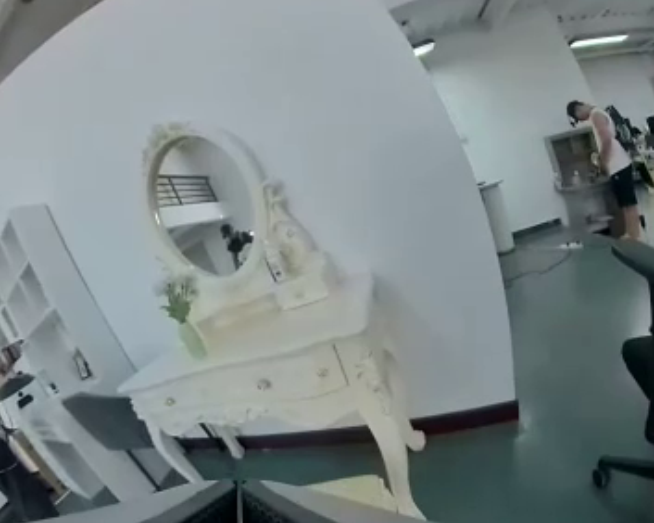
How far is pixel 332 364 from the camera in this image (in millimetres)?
637

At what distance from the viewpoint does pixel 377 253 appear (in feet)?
3.344

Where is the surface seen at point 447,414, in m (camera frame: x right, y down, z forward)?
(0.549, 0.613, 1.089)

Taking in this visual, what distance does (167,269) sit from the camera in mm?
1111

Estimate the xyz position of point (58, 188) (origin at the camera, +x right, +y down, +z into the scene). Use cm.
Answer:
(-145.8, -53.4, 117.5)

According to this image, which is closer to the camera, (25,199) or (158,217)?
(158,217)

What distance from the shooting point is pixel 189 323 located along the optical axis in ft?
2.524

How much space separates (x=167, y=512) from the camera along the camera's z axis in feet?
0.168

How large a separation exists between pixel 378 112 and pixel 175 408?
121.7 centimetres

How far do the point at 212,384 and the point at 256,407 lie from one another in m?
0.158

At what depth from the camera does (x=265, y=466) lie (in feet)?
3.818

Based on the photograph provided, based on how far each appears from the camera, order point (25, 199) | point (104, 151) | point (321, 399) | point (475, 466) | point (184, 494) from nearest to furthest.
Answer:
point (184, 494), point (321, 399), point (475, 466), point (104, 151), point (25, 199)

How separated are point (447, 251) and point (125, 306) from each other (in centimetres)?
154.5

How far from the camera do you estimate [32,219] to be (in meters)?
1.098

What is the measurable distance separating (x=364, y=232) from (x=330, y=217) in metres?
0.125

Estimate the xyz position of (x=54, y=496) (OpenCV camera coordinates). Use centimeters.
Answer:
(-213.2, 179.4, 101.6)

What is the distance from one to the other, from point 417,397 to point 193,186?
1.275 meters

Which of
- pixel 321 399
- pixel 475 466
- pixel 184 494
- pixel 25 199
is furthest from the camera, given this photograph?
pixel 25 199

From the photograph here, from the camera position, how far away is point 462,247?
0.976 metres

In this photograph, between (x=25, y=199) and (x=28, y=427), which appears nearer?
(x=28, y=427)

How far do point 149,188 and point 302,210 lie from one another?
66.7cm

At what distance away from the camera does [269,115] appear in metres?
0.978

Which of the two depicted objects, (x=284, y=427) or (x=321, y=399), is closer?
(x=321, y=399)
